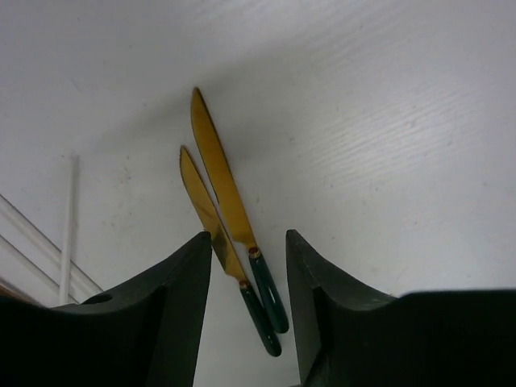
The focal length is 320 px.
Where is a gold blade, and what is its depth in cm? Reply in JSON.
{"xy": [206, 139], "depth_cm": 19.0}
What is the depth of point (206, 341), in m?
0.283
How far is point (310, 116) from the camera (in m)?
0.181
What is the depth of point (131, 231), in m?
0.228
